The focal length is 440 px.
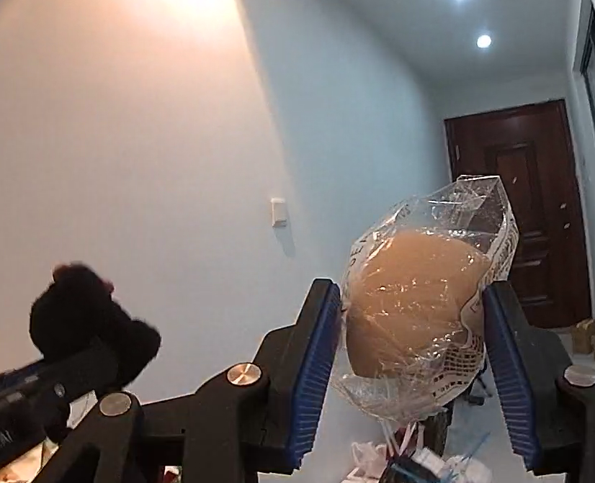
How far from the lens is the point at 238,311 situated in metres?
1.331

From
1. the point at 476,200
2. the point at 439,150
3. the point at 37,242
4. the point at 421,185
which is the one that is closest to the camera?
the point at 476,200

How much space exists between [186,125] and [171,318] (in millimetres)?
521

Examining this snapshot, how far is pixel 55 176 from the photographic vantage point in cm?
84.4

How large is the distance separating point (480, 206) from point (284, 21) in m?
1.773

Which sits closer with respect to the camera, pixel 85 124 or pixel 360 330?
pixel 360 330

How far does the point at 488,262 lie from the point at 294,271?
1.515 meters

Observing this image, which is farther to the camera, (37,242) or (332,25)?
(332,25)

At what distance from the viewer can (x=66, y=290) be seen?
7.31 inches

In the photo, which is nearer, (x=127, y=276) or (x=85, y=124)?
(x=85, y=124)

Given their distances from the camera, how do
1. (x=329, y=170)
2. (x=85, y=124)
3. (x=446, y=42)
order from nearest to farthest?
(x=85, y=124) < (x=329, y=170) < (x=446, y=42)

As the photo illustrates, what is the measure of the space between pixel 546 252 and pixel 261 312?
318.0cm

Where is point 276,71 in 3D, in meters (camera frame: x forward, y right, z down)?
(1.591, -0.098, -0.631)

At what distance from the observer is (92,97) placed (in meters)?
0.922

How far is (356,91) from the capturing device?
7.368 feet

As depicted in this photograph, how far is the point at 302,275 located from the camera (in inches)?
65.34

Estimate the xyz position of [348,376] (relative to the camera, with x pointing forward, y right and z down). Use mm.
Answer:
(120, 13, 38)

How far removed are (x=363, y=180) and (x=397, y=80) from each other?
3.654ft

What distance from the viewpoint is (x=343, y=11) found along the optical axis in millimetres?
2190

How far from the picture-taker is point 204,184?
1248mm

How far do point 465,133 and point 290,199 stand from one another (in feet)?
9.618

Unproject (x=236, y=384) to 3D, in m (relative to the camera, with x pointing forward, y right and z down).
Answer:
(0.078, -0.012, 0.026)

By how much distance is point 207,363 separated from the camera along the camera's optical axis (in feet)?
3.899
